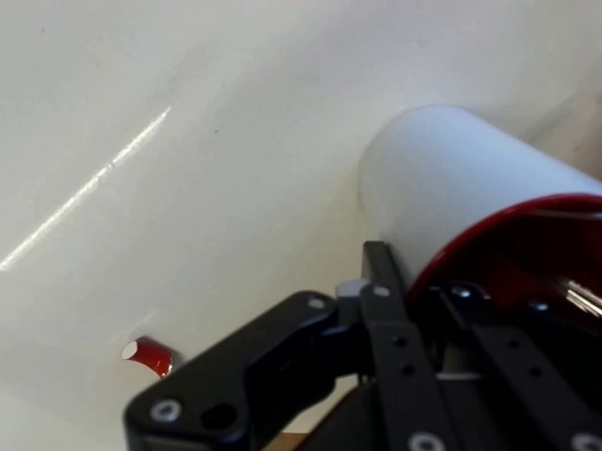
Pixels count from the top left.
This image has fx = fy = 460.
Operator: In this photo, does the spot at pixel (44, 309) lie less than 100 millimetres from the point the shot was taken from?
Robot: no
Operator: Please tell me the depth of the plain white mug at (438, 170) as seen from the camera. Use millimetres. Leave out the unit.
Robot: 159
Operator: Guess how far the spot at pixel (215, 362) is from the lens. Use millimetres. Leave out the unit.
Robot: 97
